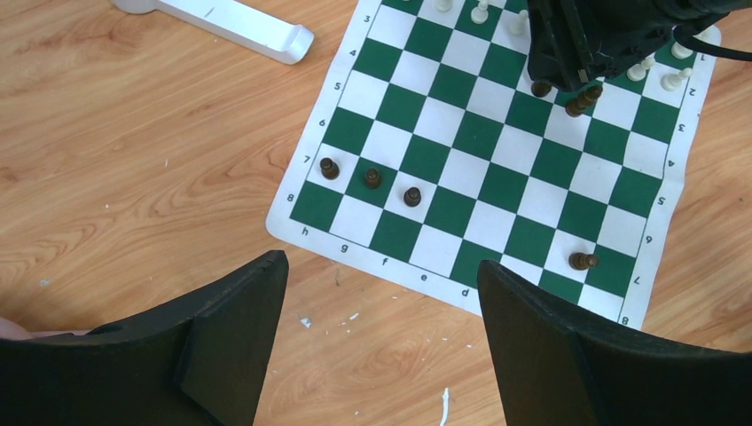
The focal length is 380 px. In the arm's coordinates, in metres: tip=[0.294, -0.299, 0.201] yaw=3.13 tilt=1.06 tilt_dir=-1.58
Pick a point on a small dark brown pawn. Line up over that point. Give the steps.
Small dark brown pawn: pixel (586, 99)
Spot straight below the gripper: (384, 279)
Offset right in the image ≈ 0.170 m
Offset up in the image ≈ 0.153 m
Image right, in the arm's axes = (cos(yaw), sin(yaw)) = (cos(3.13), sin(3.13)) = (-1.000, 0.012)
Image up, in the arm's axes = (-sin(yaw), cos(yaw)) = (-0.012, -1.000)
Move = offset right × image right + offset up × image up = 0.170 × (-1.000, 0.012) + 0.153 × (-0.012, -1.000) = (-0.172, -0.151) m
Target = tip + move = (0.294, -0.299) + (-0.172, -0.151) = (0.122, -0.450) m
Distance to move = √((-0.172)² + (-0.151)²) = 0.229 m
Already lined up (within 0.02 m)? 0.229 ≥ 0.02, so no
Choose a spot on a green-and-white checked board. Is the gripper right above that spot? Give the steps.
Green-and-white checked board: pixel (546, 185)
Spot straight below the gripper: (384, 279)
Offset right in the image ≈ 0.144 m
Offset up in the image ≈ 0.085 m
Image right, in the arm's axes = (cos(yaw), sin(yaw)) = (cos(3.13), sin(3.13)) = (-1.000, 0.012)
Image up, in the arm's axes = (-sin(yaw), cos(yaw)) = (-0.012, -1.000)
Move = offset right × image right + offset up × image up = 0.144 × (-1.000, 0.012) + 0.085 × (-0.012, -1.000) = (-0.145, -0.083) m
Target = tip + move = (0.294, -0.299) + (-0.145, -0.083) = (0.149, -0.382) m
Distance to move = √((-0.145)² + (-0.083)²) = 0.167 m
Lined up (within 0.02 m)? 0.167 ≥ 0.02, so no
